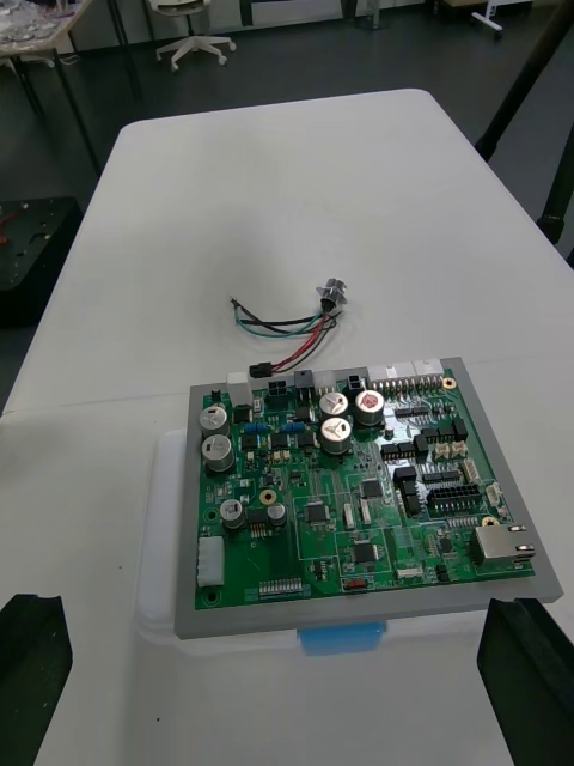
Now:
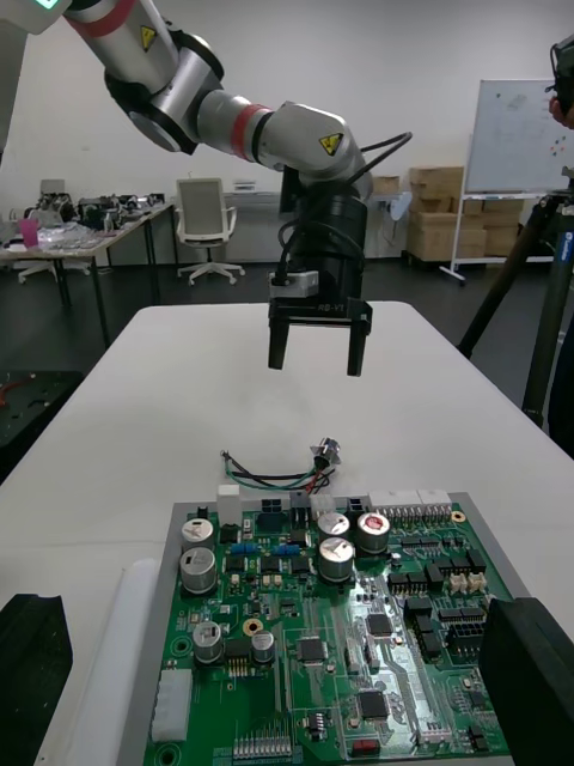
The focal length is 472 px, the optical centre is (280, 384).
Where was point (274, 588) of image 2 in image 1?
[284, 462]
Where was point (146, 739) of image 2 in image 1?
[194, 586]
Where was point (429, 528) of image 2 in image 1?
[422, 396]
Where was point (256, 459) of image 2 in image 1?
[264, 304]
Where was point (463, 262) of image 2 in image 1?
[502, 3]
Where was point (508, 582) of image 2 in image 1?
[486, 445]
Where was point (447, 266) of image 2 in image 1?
[482, 11]
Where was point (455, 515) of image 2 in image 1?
[446, 382]
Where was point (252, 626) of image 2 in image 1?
[268, 496]
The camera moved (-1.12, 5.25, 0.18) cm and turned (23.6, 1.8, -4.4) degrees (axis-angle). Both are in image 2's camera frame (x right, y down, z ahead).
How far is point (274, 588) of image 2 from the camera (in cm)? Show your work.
Match in image 1: (284, 462)
Lens distortion: small
With the camera's turn undone = (284, 462) rotated by (-23.6, -1.8, 4.4) degrees = (253, 690)
Disparity in y = 690 - 588 = 102 px
Pixels from centre = 690 - 384 = 306 px
Depth = (focal length · move down - pixels from centre · move ahead) / disparity = (472 · 5.25 - 306 · 0.18) / 102 = (2478 - 55.08) / 102 = 2422.92 / 102 = 23.8 cm
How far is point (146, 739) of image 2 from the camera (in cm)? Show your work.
Match in image 1: (194, 586)
Lens distortion: small
With the camera's turn undone = (194, 586) rotated by (-23.6, -1.8, 4.4) degrees = (117, 877)
Disparity in y = 877 - 739 = 138 px
Pixels from centre = 877 - 384 = 493 px
Depth = (focal length · move down - pixels from centre · move ahead) / disparity = (472 · 5.25 - 493 · 0.18) / 138 = (2478 - 88.74) / 138 = 2389.26 / 138 = 17.3 cm
